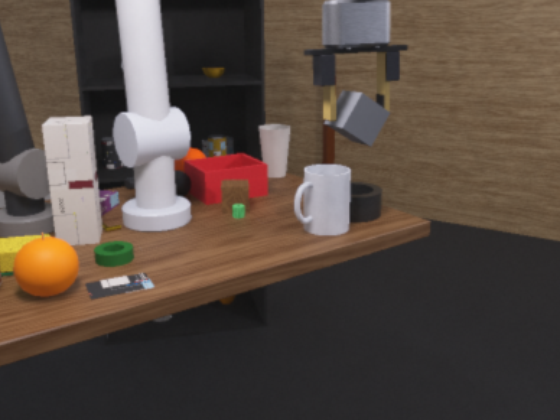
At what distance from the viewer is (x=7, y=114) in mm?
939

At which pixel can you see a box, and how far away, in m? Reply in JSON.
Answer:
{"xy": [72, 179], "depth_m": 0.936}

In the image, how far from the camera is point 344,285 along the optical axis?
8.973 ft

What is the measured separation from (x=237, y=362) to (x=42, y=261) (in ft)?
4.780

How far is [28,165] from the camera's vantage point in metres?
0.968

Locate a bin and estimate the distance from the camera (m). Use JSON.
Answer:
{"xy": [211, 182], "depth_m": 1.169}

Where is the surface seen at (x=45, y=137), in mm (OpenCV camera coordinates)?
(-364, -112, 908)

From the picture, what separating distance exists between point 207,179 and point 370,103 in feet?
1.936

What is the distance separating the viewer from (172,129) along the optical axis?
100.7cm

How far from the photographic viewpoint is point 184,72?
7.526 ft

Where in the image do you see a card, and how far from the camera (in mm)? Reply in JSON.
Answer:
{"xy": [119, 286], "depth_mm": 819}

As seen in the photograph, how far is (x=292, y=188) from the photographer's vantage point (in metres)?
1.290

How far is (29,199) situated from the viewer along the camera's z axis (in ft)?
3.281

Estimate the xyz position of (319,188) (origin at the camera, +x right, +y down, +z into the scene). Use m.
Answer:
(0.066, -0.036, 0.989)

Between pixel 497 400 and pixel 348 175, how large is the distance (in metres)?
1.277

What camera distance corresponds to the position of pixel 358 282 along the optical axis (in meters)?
2.765
